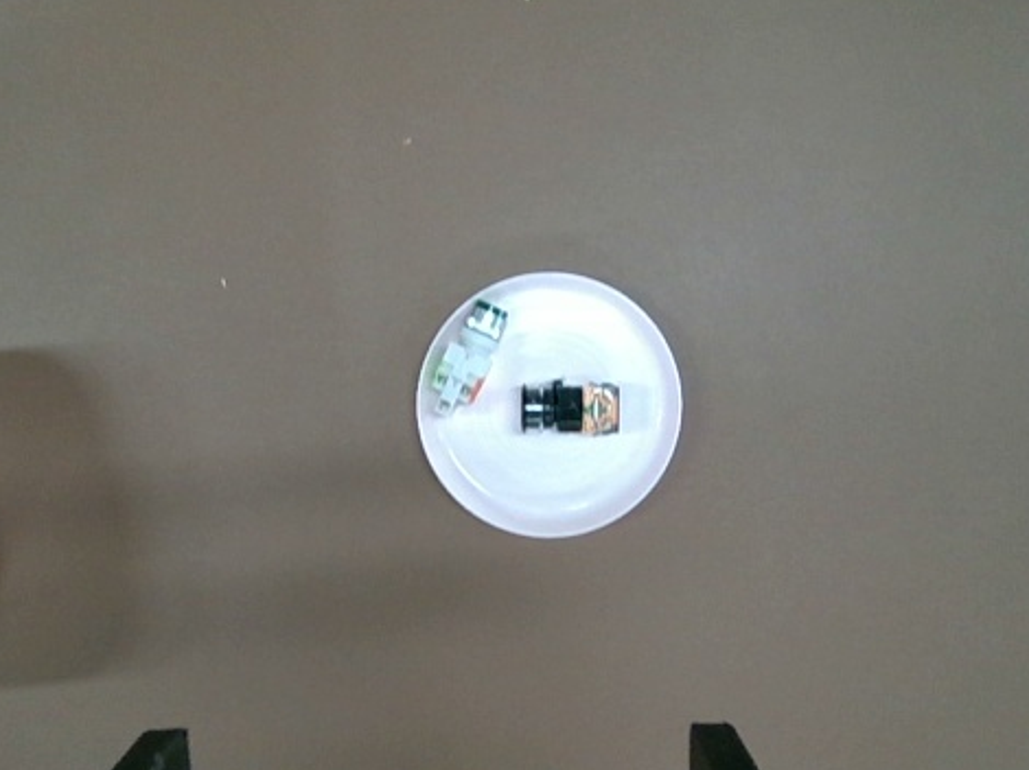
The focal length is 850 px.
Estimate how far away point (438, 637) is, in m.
0.63
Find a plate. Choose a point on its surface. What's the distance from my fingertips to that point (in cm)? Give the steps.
Where the fingertips would meet: pixel (439, 742), depth ≈ 16.4 cm
Plate: pixel (537, 484), depth ≈ 61.0 cm
Ahead = object depth - fingertip depth = 61.0 - 16.4 = 44.6 cm
Right of the fingertips ≈ 4.1 cm
Down from the fingertips ≈ -2.4 cm
Distance = sqrt(ahead^2 + right^2 + down^2) = sqrt(44.6^2 + 4.1^2 + (-2.4)^2) = 44.9 cm
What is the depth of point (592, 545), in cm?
61.3
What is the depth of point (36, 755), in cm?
65.9
